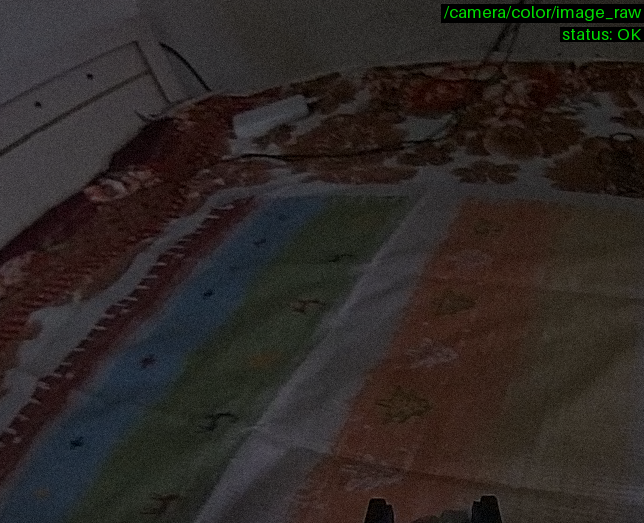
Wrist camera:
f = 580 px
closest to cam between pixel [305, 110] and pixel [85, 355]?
pixel [85, 355]
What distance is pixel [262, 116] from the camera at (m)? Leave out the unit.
1.089
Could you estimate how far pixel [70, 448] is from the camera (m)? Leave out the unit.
0.472
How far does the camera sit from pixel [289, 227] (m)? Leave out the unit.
0.733
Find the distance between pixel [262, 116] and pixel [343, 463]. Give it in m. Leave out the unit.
0.826
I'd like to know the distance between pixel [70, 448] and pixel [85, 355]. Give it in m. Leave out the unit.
0.147
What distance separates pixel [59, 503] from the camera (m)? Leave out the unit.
0.416
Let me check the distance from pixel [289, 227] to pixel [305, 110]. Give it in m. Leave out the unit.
0.415
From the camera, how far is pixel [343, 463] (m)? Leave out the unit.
0.390
